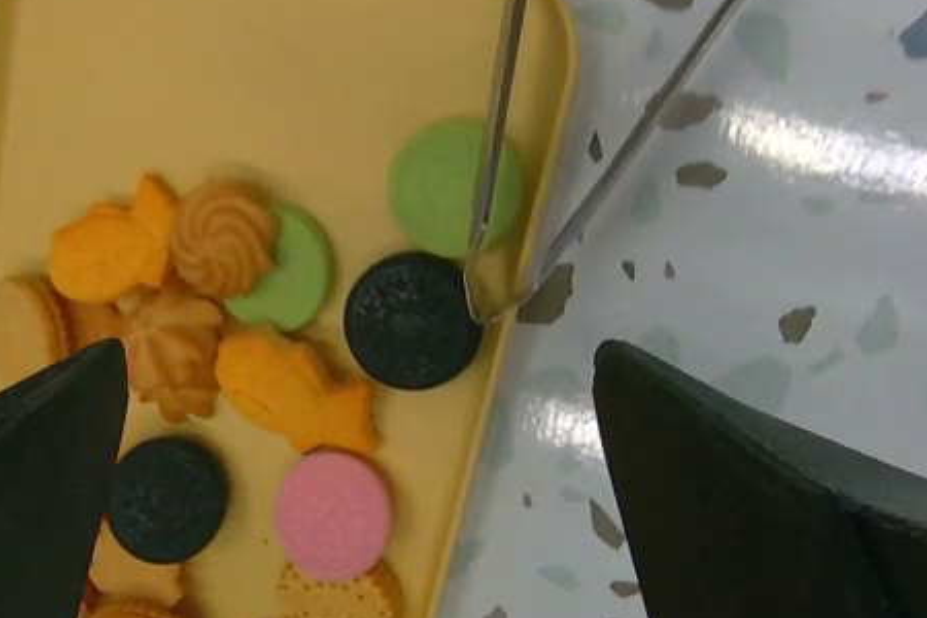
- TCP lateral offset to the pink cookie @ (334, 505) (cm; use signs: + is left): 1
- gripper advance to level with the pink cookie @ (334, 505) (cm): 3
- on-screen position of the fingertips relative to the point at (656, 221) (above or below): below
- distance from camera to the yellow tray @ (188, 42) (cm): 29
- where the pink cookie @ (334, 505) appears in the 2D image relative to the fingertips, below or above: below
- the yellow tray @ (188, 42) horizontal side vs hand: left
